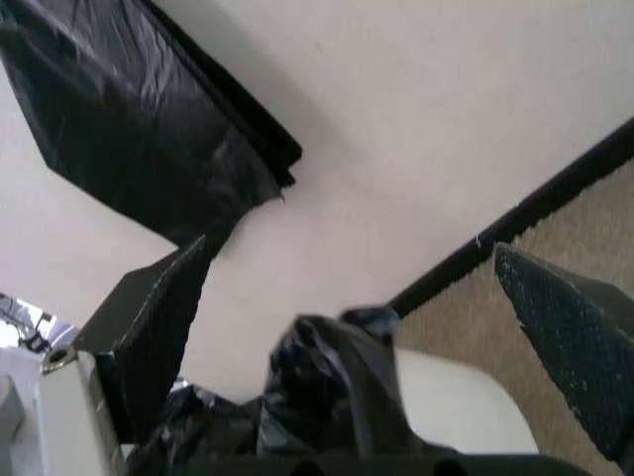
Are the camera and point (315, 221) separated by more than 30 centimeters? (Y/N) Y
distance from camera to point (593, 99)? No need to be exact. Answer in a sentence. The estimated depth of point (593, 99) from the camera is 43 centimeters.
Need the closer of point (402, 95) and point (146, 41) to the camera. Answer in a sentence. From the camera's viewpoint, the closer of point (402, 95) and point (146, 41) is point (146, 41).
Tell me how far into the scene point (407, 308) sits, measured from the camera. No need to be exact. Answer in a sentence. Seen from the camera, point (407, 308) lies at a depth of 70 centimeters.
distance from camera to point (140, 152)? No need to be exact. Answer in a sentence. The estimated depth of point (140, 152) from the camera is 45 centimeters.
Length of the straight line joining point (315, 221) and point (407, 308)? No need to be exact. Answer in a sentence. The vector from point (315, 221) to point (407, 308) has a length of 28 centimeters.
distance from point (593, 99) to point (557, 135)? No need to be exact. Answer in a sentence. The actual distance between point (593, 99) and point (557, 135) is close to 5 centimeters.
